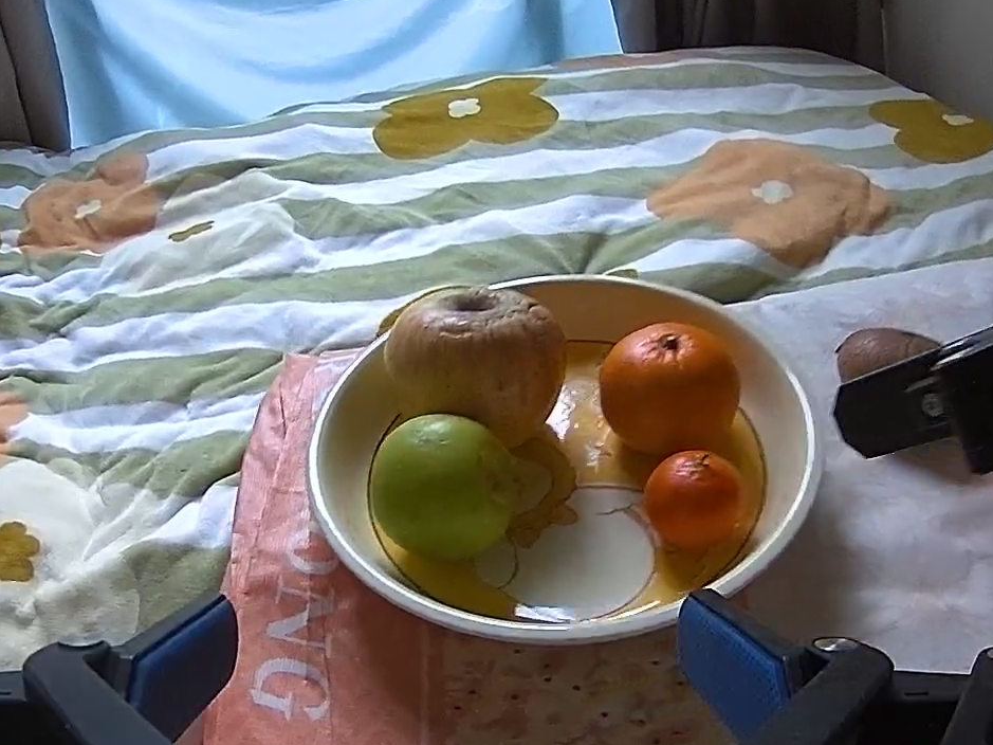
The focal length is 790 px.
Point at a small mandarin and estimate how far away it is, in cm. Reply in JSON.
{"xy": [696, 500], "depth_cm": 26.3}
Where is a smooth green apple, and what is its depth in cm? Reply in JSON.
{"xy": [439, 486], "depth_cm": 26.5}
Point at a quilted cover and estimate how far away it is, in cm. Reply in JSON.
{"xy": [218, 283], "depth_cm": 87.1}
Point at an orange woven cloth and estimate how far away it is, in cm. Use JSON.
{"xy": [368, 725], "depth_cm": 25.0}
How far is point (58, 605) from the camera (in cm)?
53.8
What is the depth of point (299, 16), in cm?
137.3
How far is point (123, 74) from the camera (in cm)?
138.6
